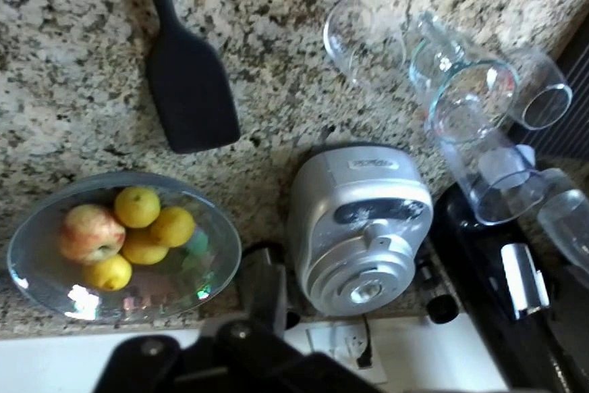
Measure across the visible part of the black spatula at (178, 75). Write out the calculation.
Real size ≈ 8.9 cm
Endpoints: (149, 84), (220, 63)
Size in the image = sqrt((220 - 149)^2 + (84 - 63)^2) = 74 px
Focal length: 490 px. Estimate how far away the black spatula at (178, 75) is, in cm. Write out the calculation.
Depth = focal length * real size / size in the image = 490 * 8.9 / 74 = 58.9 cm
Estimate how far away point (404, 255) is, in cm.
74.8
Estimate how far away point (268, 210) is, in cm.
82.3
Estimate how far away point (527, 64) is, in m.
0.681
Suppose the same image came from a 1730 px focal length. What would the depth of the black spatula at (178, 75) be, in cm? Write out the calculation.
Depth = focal length * real size / size in the image = 1730 * 8.9 / 74 = 208.1 cm
